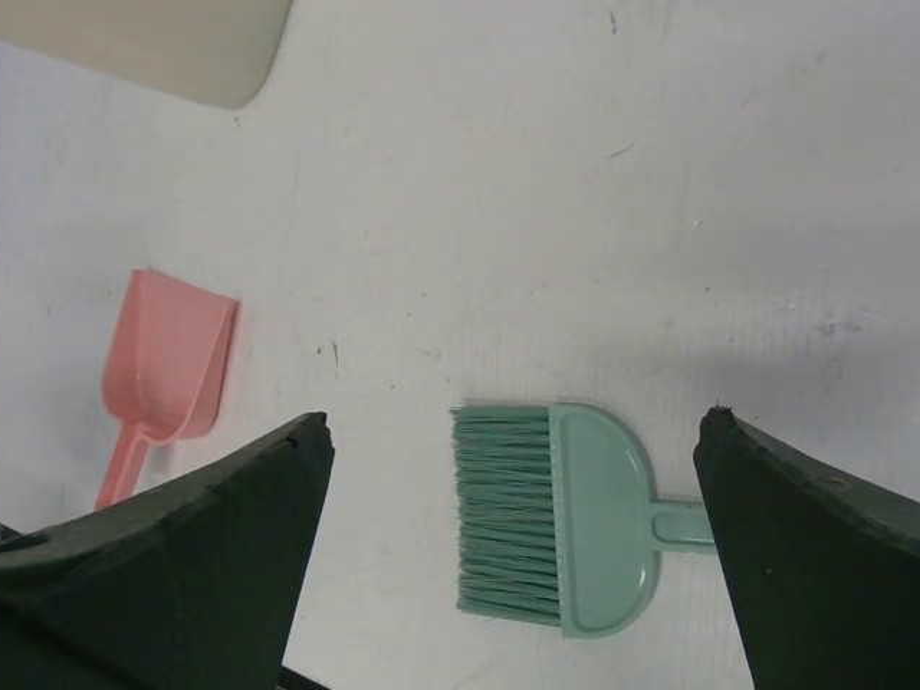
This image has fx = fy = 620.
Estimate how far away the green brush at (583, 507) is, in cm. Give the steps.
Real span: about 12.1 cm
Edge pixels: (580, 406), (589, 637)
Span in the image = sqrt((589 - 580)^2 + (637 - 406)^2) = 231 px
Depth = focal length * real span / span in the image = 620 * 12.1 / 231 = 32.5 cm
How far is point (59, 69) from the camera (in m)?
0.670
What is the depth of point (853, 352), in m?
0.259
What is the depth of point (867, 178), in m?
0.257
